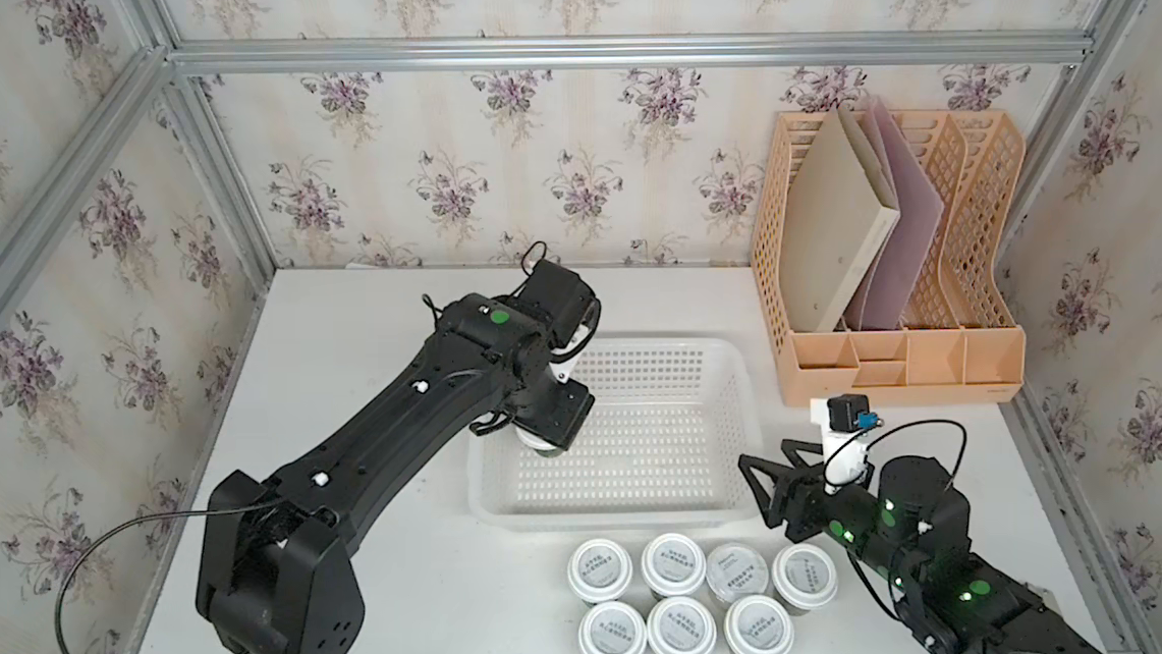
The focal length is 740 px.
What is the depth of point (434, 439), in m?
0.54
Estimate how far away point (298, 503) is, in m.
0.46
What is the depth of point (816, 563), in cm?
84.0
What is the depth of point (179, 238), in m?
1.03
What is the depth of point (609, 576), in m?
0.83
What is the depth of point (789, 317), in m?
1.05
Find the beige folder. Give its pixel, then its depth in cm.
(841, 185), 95.9 cm
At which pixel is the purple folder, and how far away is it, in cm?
(881, 293), 105.4 cm
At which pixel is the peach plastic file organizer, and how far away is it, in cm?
(877, 236), 90.1 cm
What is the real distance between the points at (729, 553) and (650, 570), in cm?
9.9
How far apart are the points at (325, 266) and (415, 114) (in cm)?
34.1
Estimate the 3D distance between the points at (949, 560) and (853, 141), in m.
0.56
